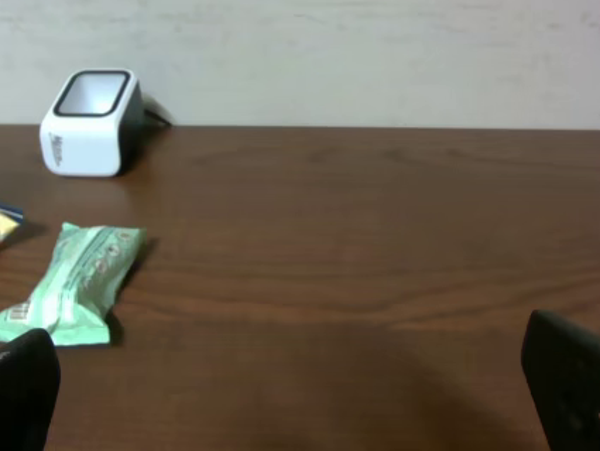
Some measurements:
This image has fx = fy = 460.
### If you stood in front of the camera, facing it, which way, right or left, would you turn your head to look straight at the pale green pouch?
right

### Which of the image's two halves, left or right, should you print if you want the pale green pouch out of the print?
right

